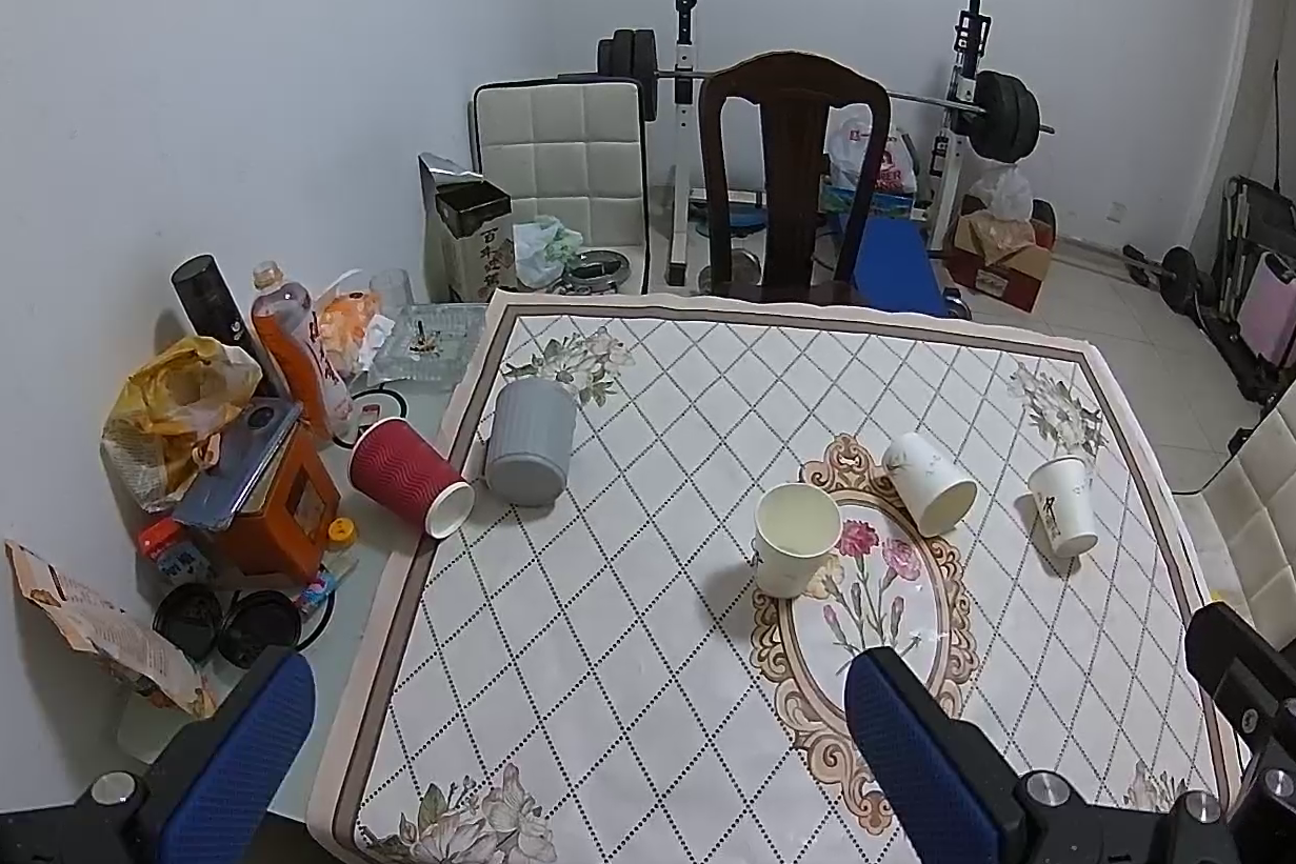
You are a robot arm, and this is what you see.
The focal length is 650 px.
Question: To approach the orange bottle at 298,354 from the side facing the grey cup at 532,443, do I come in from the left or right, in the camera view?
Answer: right

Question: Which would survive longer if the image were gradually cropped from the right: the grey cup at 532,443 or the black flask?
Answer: the black flask

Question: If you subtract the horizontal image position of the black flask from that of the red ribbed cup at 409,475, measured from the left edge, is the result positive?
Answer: yes

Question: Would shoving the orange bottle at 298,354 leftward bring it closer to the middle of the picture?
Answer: no

